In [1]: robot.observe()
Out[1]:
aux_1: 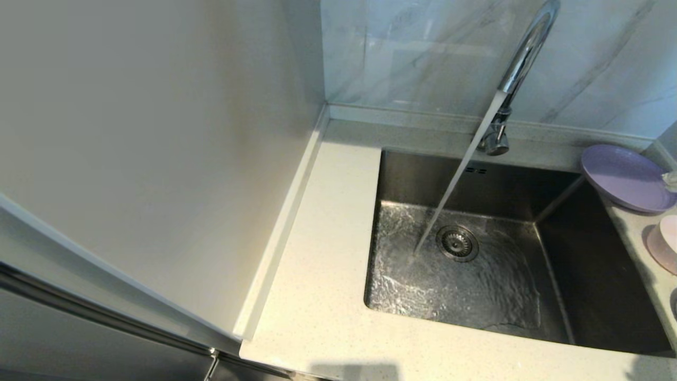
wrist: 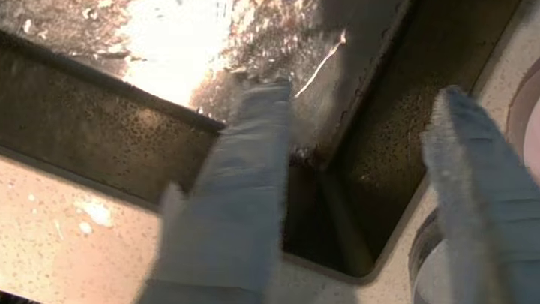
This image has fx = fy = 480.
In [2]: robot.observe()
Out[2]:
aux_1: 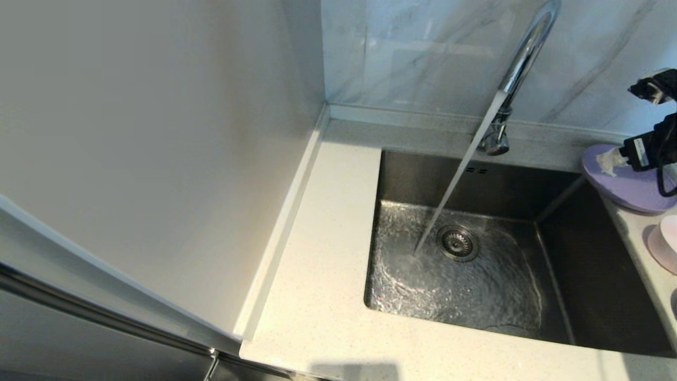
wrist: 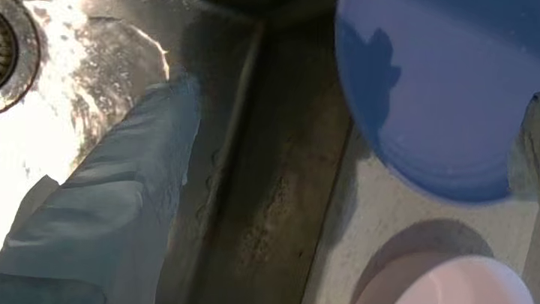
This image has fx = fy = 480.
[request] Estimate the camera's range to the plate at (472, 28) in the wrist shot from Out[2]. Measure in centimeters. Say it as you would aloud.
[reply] Twenty-nine centimetres
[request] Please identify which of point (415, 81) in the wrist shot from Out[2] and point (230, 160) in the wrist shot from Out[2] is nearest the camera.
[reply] Point (415, 81) in the wrist shot from Out[2]
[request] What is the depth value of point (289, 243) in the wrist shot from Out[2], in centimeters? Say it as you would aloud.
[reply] Thirty-four centimetres
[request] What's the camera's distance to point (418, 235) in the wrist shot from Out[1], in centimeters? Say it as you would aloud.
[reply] Thirty-seven centimetres
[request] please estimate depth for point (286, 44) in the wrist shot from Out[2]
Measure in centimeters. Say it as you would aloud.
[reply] Forty-three centimetres
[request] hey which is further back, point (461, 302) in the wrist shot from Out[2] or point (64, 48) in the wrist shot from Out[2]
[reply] Point (64, 48) in the wrist shot from Out[2]
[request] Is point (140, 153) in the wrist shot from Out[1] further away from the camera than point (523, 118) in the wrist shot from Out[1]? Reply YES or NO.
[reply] YES
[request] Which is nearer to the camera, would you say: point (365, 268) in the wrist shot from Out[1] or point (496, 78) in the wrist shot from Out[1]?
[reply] Point (496, 78) in the wrist shot from Out[1]
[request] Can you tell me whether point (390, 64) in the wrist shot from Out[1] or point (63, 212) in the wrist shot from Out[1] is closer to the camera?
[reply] Point (63, 212) in the wrist shot from Out[1]
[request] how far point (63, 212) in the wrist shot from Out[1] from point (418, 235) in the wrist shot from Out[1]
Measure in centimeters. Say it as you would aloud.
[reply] Twenty-six centimetres
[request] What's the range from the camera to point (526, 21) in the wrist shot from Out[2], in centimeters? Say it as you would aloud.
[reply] Thirty centimetres
